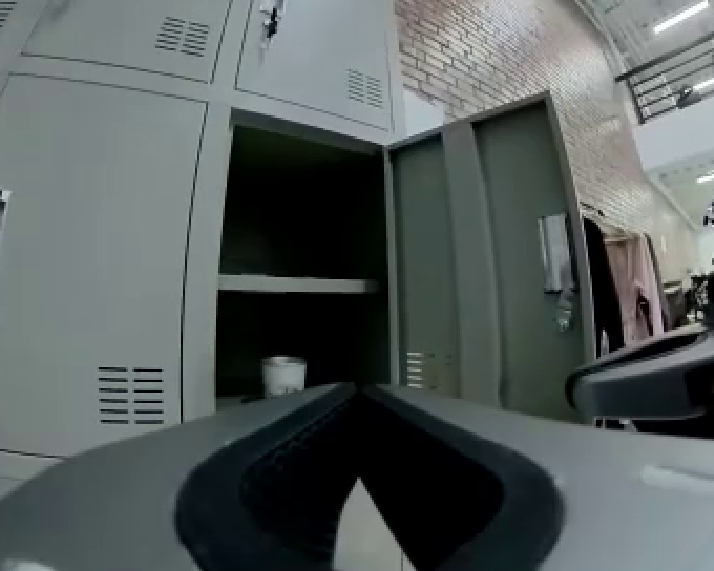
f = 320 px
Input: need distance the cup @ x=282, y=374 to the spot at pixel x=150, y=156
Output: 0.340 m
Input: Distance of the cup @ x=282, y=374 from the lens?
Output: 0.458 m
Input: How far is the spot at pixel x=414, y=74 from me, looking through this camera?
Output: 1.124 m
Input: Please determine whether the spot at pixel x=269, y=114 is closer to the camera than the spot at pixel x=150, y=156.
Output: nope
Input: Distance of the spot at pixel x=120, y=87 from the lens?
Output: 0.272 m
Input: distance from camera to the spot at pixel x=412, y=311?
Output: 0.454 m
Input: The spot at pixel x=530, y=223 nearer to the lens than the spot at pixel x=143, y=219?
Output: nope
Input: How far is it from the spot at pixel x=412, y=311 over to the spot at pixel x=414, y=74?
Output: 1.143 m
